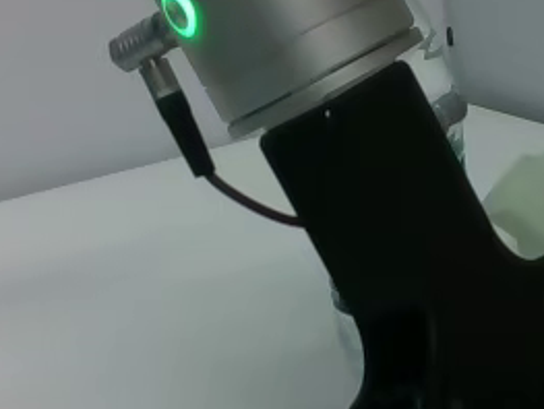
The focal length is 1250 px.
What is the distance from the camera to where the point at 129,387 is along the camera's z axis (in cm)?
52.3

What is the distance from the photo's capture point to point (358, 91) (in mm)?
301

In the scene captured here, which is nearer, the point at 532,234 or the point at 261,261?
the point at 532,234

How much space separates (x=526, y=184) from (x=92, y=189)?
385mm

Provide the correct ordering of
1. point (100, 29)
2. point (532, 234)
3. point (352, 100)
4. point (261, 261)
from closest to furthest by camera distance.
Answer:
point (352, 100), point (532, 234), point (261, 261), point (100, 29)

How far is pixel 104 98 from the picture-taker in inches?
33.94

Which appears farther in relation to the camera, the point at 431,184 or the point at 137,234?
the point at 137,234

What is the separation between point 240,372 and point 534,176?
150 millimetres

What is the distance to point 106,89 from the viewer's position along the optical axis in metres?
0.861

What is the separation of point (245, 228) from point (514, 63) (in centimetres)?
25.8

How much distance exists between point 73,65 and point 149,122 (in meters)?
0.063

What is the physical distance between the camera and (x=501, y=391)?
311 mm

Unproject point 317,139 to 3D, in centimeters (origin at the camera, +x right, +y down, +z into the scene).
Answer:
(1.1, -1.6, 30.5)

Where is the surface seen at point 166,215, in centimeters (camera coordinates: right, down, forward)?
(-6.1, 0.7, 75.3)

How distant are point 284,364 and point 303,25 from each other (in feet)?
0.806

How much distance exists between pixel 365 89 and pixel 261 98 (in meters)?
0.025

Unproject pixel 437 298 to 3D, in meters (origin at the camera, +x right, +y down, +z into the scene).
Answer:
(0.041, 0.023, 0.307)

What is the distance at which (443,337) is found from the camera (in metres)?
0.307

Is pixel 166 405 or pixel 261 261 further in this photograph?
pixel 261 261

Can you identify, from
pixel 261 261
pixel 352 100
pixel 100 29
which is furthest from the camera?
pixel 100 29

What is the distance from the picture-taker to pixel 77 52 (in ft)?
2.783

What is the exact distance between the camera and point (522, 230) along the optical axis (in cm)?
47.9

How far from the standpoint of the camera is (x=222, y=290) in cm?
61.7
